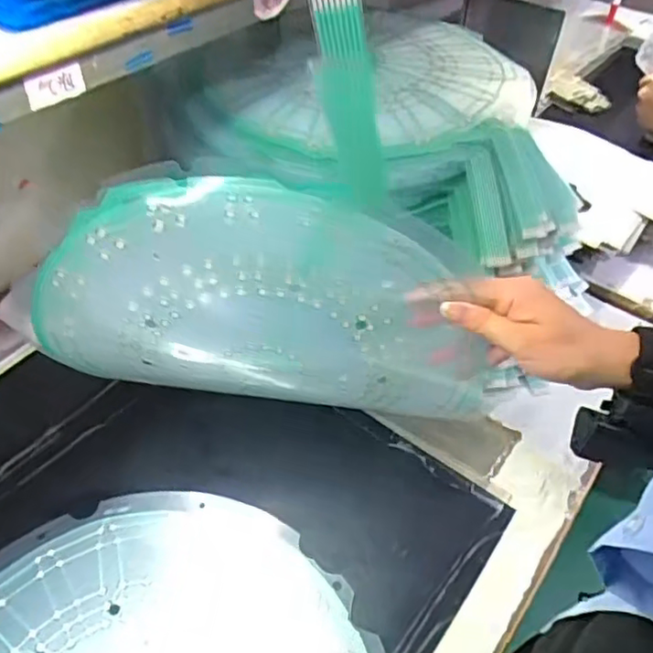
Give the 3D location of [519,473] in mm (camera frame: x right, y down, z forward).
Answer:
(185, 140, 583)

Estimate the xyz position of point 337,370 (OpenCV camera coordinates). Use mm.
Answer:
(9, 35, 478)

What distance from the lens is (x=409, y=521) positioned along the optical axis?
1.780 feet

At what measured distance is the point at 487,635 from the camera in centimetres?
55.3

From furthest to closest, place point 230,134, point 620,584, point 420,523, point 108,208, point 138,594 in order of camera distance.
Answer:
point 230,134, point 420,523, point 138,594, point 108,208, point 620,584

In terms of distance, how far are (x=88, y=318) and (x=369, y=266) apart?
21.0 cm

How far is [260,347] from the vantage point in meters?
0.464

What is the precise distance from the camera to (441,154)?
576 mm

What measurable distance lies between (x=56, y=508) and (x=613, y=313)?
0.650 m

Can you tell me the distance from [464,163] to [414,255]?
22.4cm

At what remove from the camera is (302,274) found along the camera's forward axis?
1.358 ft

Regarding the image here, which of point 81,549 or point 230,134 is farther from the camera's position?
point 230,134

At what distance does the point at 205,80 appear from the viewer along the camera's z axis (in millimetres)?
684

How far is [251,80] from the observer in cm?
63.2

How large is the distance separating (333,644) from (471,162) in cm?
43.6

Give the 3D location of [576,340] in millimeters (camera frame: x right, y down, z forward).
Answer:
(163, 9, 398)

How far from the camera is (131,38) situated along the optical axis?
389 mm

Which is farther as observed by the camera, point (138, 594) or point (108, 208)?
point (138, 594)

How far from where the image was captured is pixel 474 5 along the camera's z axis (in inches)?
38.26

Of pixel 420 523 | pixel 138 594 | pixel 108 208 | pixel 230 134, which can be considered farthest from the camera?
pixel 230 134

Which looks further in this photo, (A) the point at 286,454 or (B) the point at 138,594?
(A) the point at 286,454

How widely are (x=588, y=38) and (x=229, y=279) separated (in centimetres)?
125.9

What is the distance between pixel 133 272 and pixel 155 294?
24 millimetres
